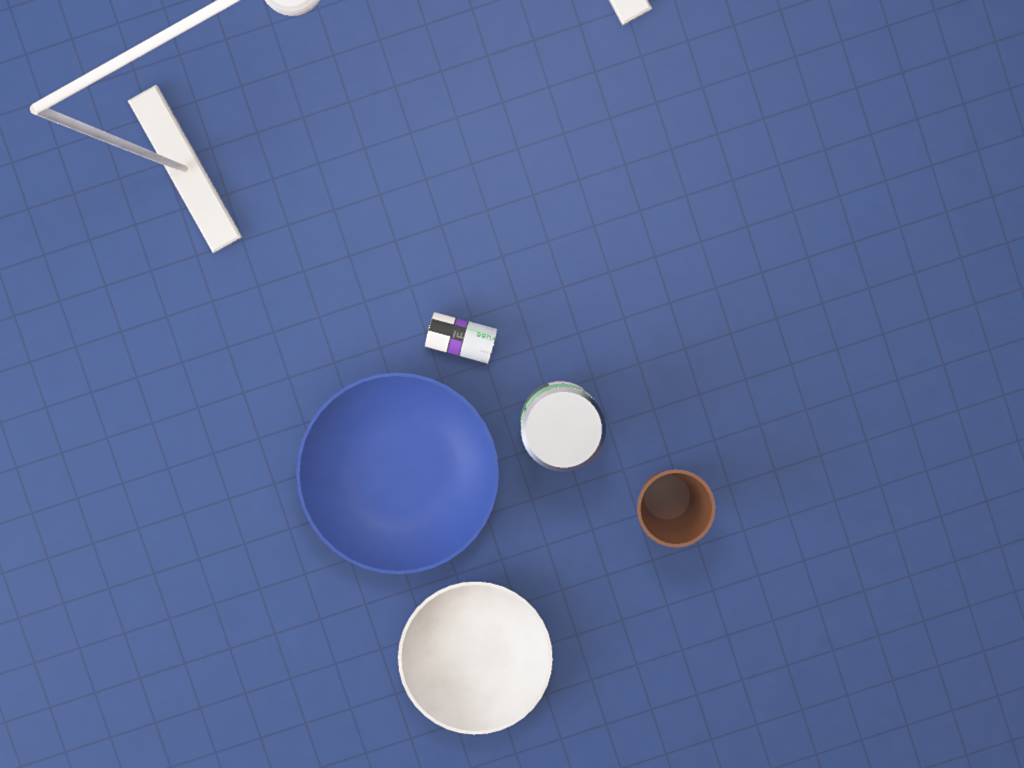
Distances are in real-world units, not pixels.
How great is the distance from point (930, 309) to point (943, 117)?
17.9cm

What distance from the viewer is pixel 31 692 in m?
1.461

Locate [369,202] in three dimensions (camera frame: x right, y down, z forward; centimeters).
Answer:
(-13.3, -17.0, 143.6)

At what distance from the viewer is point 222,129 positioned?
4.700 feet

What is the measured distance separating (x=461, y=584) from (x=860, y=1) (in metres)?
0.655

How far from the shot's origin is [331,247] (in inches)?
56.63

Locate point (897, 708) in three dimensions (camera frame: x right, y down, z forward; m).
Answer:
(0.366, 0.308, 1.461)

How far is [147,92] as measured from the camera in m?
1.419

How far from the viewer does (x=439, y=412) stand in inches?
56.45

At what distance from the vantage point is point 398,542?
1440 millimetres

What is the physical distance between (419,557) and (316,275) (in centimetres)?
28.0

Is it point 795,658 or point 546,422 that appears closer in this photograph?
point 546,422

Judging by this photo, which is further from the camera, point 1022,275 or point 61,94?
point 1022,275

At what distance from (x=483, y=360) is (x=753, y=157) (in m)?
0.315

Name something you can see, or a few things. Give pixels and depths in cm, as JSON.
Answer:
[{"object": "cup", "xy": [675, 508], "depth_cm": 144.7}, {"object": "can", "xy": [562, 426], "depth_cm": 133.7}]

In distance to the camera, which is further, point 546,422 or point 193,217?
point 193,217

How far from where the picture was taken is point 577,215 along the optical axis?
1437 mm

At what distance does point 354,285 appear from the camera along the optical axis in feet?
4.725
